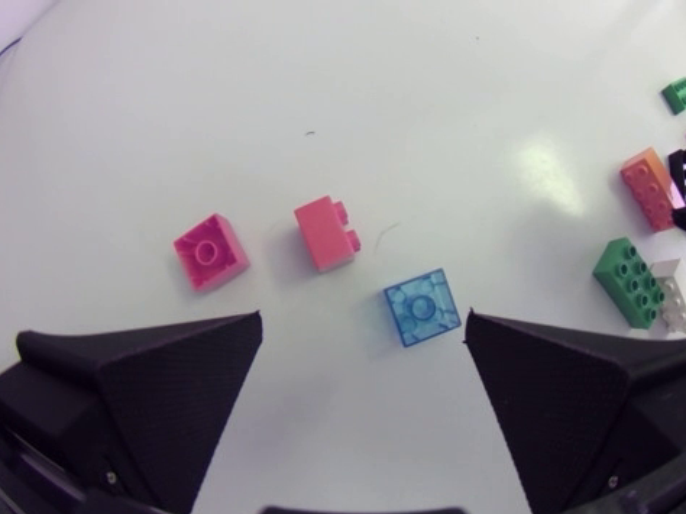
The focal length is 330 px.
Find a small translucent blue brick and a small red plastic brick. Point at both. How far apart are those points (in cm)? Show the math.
Small translucent blue brick: at (420, 297), depth ≈ 15.9 cm
Small red plastic brick: at (210, 252), depth ≈ 16.8 cm
Difference in the image plane ≈ 11.4 cm
Depth difference = 16.8 − 15.9 = 0.9 cm
Total distance = √(difference in the image plane² + depth difference²) = √(11.4² + 0.9²) = 11.4 cm
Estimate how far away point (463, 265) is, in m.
0.183
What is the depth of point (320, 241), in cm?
15.4
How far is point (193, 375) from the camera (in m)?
0.067
